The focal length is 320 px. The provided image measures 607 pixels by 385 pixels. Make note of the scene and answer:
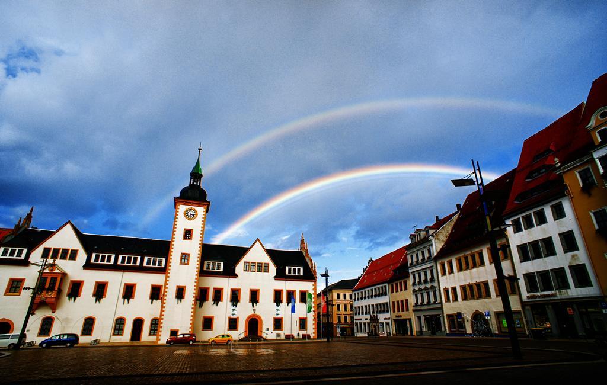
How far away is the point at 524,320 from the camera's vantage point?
33.4 meters

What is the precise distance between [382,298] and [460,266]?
25759mm

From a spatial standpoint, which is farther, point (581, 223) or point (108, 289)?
point (108, 289)

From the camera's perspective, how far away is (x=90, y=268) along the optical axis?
44.8 meters

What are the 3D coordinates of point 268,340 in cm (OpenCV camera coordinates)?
(-517, 2203, 4753)

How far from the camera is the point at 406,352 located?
21.3 m

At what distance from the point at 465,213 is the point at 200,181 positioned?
1718 inches

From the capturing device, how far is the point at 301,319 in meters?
51.8

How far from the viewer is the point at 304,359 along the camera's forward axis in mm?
18109

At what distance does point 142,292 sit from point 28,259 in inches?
592

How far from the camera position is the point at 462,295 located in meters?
43.5

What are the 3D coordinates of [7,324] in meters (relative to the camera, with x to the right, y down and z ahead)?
(-36.69, 16.34, 39.53)

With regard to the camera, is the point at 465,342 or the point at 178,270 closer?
the point at 465,342

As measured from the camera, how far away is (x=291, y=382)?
416 inches

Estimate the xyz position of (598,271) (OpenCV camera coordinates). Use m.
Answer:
(25.19, 6.75, 27.20)

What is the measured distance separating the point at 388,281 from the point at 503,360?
170 ft

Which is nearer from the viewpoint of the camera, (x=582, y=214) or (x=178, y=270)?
(x=582, y=214)

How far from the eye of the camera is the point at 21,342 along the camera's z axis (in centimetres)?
3212

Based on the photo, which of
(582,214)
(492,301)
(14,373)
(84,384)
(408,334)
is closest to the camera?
(84,384)

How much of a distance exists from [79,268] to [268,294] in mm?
27280

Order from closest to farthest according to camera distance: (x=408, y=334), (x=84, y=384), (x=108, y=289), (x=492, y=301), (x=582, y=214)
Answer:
(x=84, y=384), (x=582, y=214), (x=492, y=301), (x=108, y=289), (x=408, y=334)

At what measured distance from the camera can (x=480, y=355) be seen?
16891 mm

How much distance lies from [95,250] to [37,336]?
40.1ft
